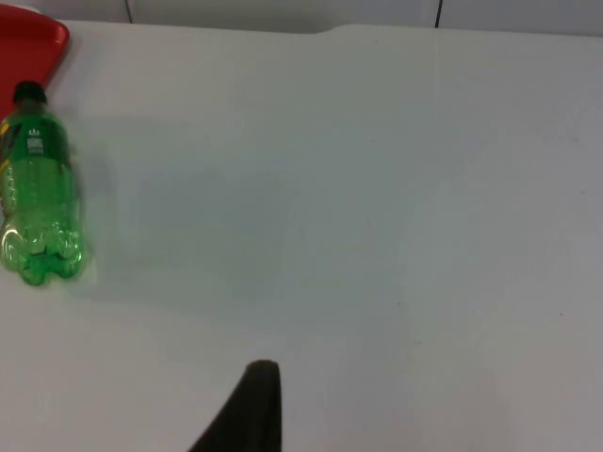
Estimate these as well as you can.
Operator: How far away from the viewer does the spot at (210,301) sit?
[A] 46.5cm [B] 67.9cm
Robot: [A] 46.5cm
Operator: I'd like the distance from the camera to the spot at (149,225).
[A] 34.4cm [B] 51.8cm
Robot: [B] 51.8cm
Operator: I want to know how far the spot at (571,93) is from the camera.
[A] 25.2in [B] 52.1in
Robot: [A] 25.2in
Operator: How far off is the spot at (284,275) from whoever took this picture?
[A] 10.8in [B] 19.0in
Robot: [B] 19.0in
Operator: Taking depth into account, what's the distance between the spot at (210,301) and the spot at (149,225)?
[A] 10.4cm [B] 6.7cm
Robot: [A] 10.4cm
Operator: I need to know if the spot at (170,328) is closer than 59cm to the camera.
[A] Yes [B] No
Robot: [A] Yes
